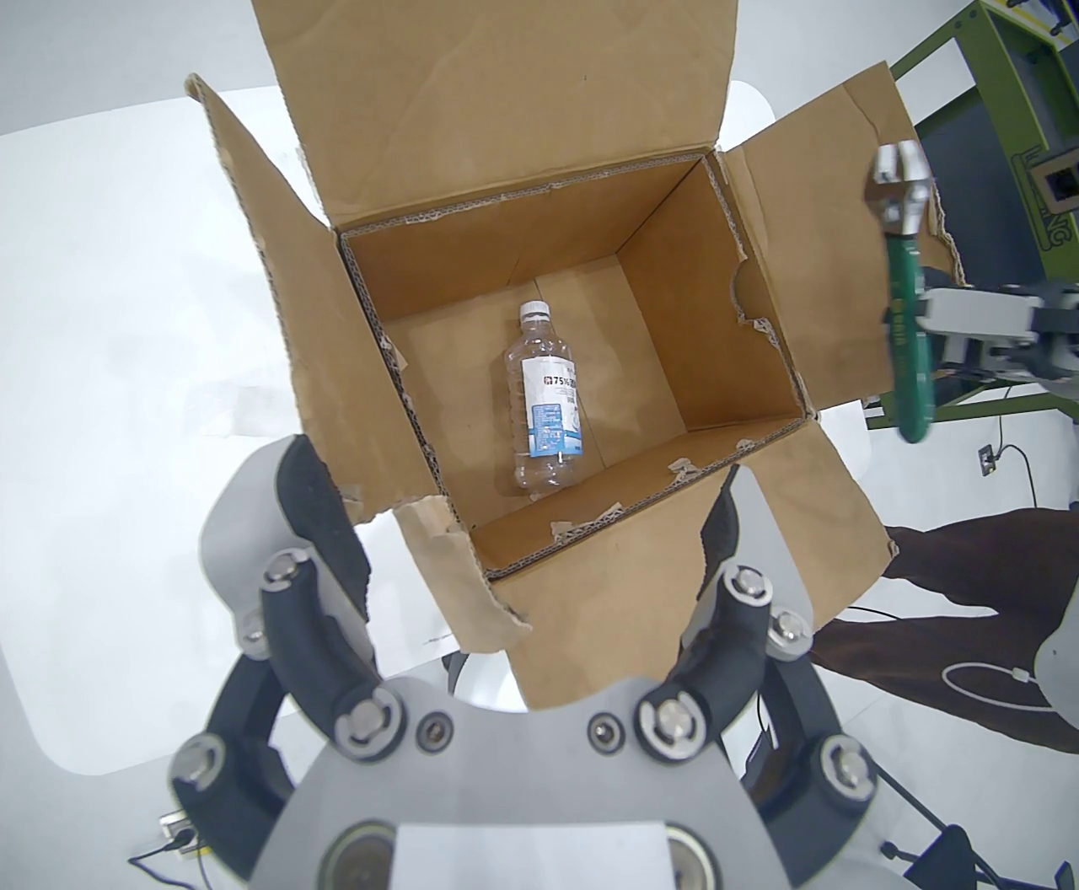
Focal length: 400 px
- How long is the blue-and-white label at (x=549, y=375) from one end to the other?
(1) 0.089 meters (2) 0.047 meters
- (1)
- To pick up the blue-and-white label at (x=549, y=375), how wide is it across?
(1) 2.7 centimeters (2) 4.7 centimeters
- (2)
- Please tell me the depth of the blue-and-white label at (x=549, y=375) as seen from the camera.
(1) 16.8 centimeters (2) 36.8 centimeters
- (2)
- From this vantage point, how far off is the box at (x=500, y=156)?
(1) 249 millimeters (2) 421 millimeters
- (1)
